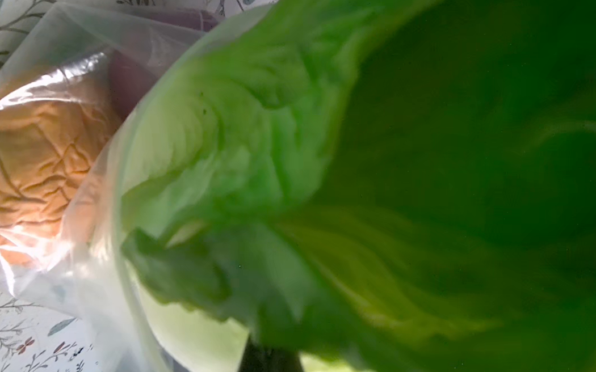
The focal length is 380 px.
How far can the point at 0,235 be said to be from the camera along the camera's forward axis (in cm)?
15.6

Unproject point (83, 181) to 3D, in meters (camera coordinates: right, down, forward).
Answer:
(-0.091, -0.002, 0.156)

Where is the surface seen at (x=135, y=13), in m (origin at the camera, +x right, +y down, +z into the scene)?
(-0.098, -0.097, 0.211)

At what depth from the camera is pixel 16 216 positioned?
0.153 m

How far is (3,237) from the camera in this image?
0.514ft

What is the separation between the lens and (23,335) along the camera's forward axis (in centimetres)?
30.3

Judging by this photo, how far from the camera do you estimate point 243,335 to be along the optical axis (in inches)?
4.01

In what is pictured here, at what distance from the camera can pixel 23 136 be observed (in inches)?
5.73

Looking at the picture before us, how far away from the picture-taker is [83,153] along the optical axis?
158 millimetres

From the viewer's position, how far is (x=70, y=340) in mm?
375

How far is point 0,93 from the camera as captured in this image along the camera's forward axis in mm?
141

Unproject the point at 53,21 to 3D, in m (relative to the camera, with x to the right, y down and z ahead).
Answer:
(-0.116, -0.073, 0.163)
